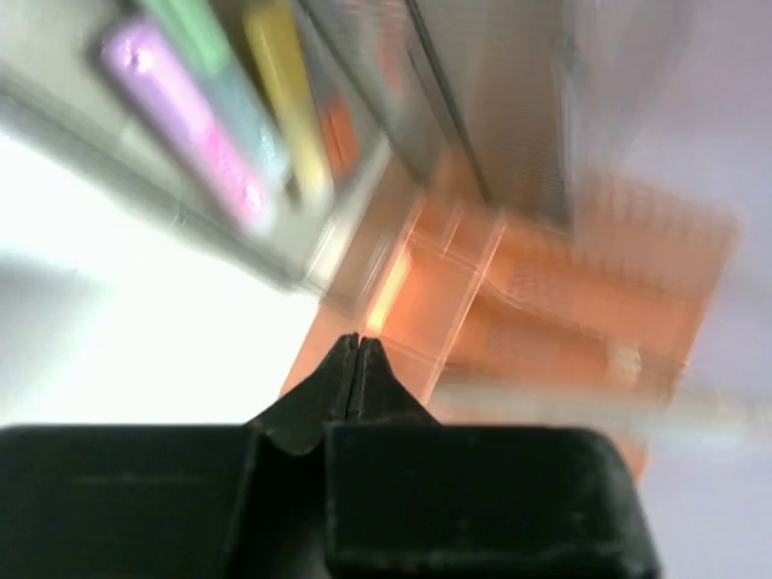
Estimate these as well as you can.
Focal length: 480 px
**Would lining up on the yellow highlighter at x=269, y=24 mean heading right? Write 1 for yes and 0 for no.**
0

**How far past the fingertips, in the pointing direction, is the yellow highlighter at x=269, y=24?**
145 millimetres

